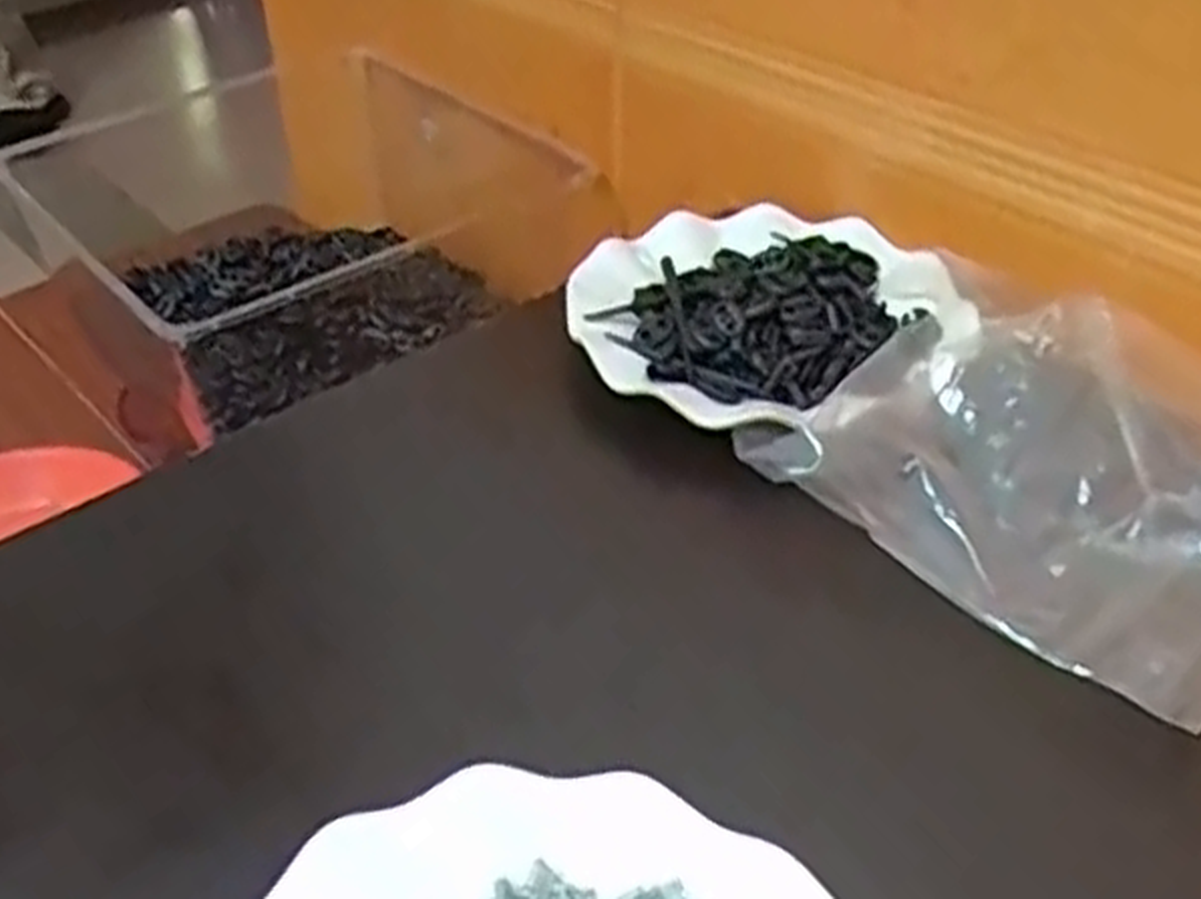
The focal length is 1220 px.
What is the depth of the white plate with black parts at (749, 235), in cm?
58.2
